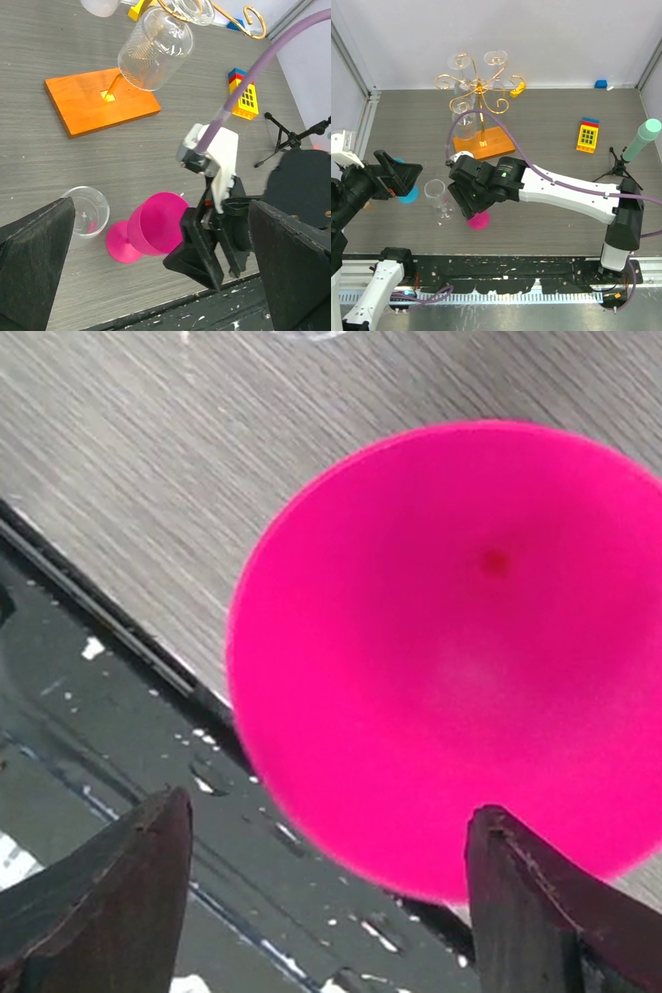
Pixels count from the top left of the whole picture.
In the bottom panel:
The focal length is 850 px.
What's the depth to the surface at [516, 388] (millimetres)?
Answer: Estimated at 277 millimetres.
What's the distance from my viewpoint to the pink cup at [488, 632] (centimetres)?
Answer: The camera is 16.2 centimetres from the pink cup at [488, 632].
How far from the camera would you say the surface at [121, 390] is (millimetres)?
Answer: Estimated at 303 millimetres.
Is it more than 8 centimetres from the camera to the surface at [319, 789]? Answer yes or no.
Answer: Yes
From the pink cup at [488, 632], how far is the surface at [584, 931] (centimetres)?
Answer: Roughly 8.6 centimetres.
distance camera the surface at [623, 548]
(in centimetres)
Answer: 14.0 centimetres from the camera.
